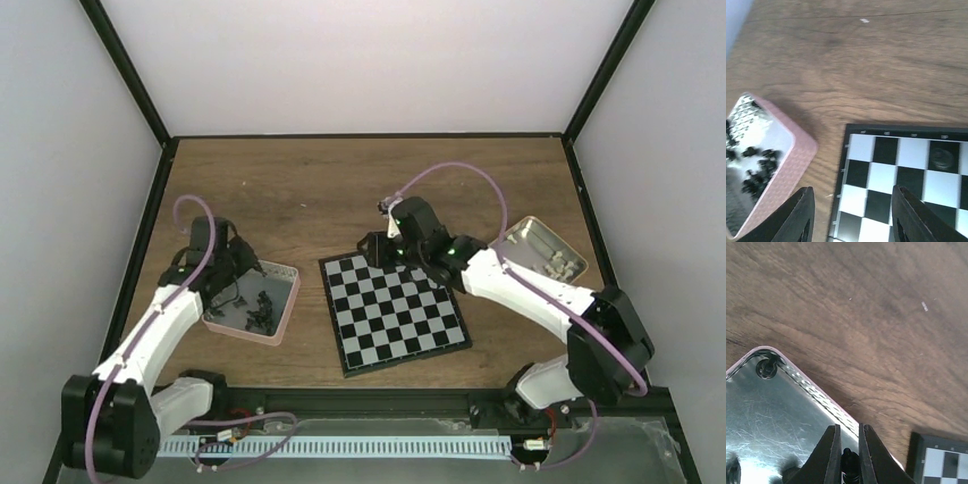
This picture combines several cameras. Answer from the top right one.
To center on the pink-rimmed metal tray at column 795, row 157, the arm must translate left.
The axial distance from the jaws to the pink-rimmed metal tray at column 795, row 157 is 162 mm.
